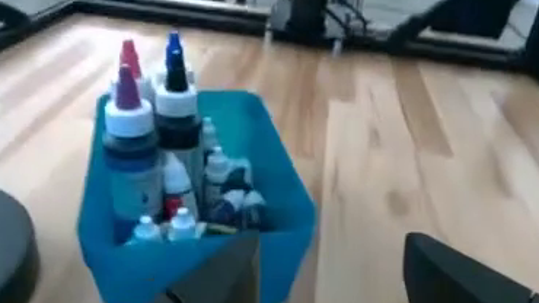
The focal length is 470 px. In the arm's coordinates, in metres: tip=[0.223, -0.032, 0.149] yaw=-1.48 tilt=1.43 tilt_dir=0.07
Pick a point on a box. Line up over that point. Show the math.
Box: at (281, 220)
Going straight down, the gripper lands: below the picture
Offset right in the picture ≈ -0.005 m
Offset up in the picture ≈ 0.176 m
Picture right, in the arm's axes = (cos(yaw), sin(yaw)) = (cos(-1.48), sin(-1.48)) = (0.091, -0.996)
Picture up, in the arm's axes = (-sin(yaw), cos(yaw)) = (0.996, 0.091)
Move = offset right × picture right + offset up × picture up = -0.005 × (0.091, -0.996) + 0.176 × (0.996, 0.091) = (0.175, 0.021) m
Goal = tip + move = (0.223, -0.032) + (0.175, 0.021) = (0.398, -0.011) m
Length of the move = √(0.175² + 0.021²) = 0.176 m
Lined up before moving (within 0.02 m)? 0.176 ≥ 0.02, so no
